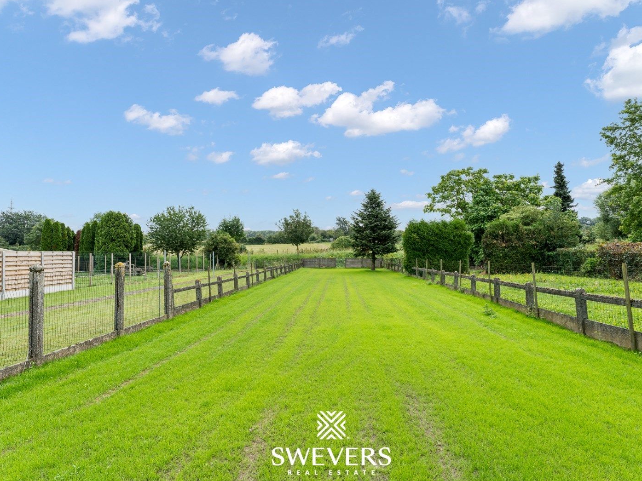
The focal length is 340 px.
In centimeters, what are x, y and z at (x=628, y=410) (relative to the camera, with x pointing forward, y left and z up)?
(373, -343, -190)

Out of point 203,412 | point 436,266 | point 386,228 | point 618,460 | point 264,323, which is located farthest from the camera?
point 386,228

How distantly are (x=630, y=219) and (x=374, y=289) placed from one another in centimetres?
1842

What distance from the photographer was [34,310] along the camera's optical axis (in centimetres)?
565

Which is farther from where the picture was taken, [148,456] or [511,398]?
[511,398]

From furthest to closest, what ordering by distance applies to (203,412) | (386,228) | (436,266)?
(386,228) > (436,266) > (203,412)

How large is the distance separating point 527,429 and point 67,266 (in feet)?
70.5

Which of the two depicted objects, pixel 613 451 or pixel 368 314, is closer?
pixel 613 451

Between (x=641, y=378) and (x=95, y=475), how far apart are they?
6462 mm

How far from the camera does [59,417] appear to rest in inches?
155

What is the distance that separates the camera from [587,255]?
19.9 m

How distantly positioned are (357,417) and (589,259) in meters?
20.8

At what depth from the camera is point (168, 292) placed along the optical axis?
9549 millimetres

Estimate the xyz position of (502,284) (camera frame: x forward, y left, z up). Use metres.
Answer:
(10.40, -5.61, -1.37)

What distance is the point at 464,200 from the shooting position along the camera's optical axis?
1478 inches

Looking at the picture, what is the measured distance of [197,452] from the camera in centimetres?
314

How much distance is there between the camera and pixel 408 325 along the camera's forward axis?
27.1 feet

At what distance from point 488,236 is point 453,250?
295 cm

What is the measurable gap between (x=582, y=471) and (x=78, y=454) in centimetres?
438

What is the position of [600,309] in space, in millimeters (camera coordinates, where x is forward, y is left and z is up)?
(7791, -6510, -1617)

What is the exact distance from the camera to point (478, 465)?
2.85m

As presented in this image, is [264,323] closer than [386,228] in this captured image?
Yes

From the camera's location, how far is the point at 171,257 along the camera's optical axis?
121ft
